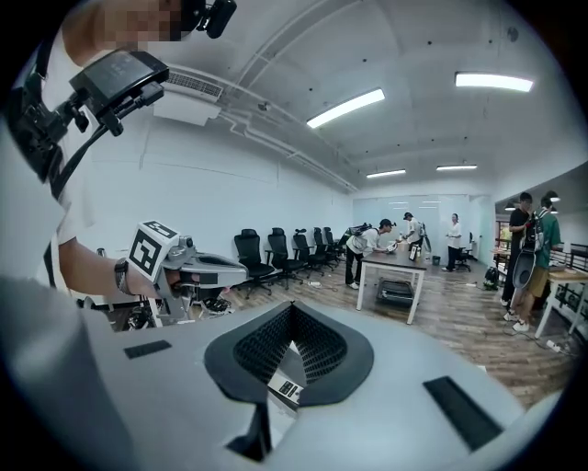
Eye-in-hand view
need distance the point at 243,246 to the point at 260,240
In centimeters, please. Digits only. 48
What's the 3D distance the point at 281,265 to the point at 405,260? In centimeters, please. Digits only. 218
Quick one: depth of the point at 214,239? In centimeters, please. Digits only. 231
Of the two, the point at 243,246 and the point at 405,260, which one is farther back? point at 243,246
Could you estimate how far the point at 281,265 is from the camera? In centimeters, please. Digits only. 283
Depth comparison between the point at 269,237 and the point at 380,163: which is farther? point at 380,163
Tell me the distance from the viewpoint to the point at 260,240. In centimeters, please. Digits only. 296
